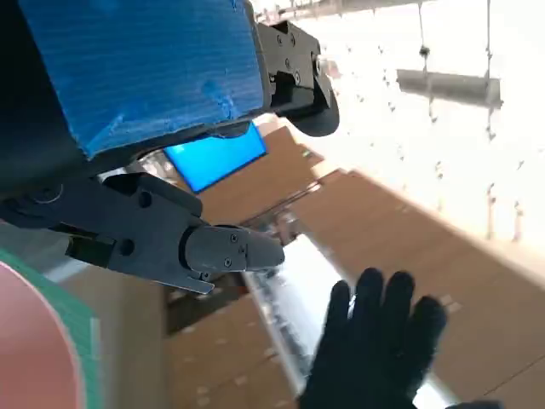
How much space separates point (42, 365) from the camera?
0.934 feet

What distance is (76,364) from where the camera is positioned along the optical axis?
0.289 m

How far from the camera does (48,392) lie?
0.275 m

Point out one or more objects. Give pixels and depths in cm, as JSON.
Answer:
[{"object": "bowl", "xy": [30, 342], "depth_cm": 28.8}]

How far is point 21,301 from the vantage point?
0.287 m
